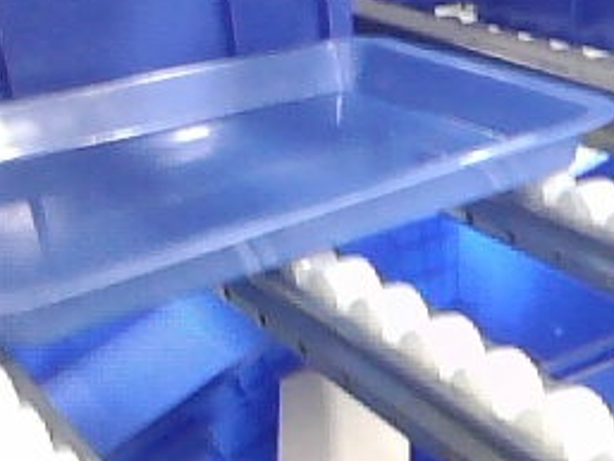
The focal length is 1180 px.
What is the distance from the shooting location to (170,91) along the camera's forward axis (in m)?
0.70

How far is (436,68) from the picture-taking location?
685 mm

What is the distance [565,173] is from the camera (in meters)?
0.60

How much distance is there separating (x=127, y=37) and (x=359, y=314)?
278mm

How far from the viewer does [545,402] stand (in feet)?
1.35

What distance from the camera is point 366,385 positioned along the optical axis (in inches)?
19.25

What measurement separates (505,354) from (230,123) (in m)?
0.31

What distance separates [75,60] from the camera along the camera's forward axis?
69.1cm

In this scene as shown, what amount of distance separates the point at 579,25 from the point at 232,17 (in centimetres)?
23.6

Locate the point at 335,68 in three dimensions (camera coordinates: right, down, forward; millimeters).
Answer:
(19, -103, 759)

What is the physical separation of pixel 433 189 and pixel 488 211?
8.7 centimetres

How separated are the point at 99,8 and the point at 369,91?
167mm

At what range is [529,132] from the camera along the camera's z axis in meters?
0.60

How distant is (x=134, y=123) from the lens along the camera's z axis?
700 millimetres

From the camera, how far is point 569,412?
401 mm

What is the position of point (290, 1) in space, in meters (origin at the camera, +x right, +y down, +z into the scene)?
(-0.009, -0.141, 0.748)

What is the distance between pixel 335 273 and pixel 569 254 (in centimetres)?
15.1

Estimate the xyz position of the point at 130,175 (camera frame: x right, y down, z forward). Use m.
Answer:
(-0.093, -0.029, 0.641)
